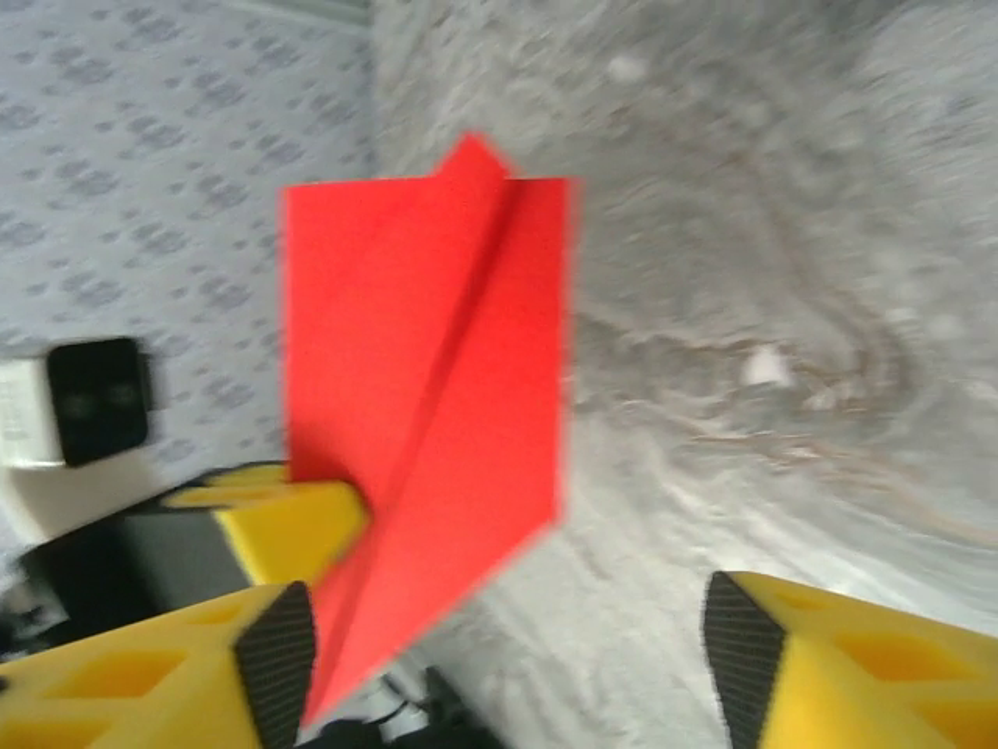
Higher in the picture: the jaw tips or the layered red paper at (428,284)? The layered red paper at (428,284).
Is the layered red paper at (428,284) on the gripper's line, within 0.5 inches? No.
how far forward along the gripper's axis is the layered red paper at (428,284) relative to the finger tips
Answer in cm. 10.0
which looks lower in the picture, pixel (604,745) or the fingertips Pixel (604,745).
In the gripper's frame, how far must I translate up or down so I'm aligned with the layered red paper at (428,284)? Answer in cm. up: 2.1
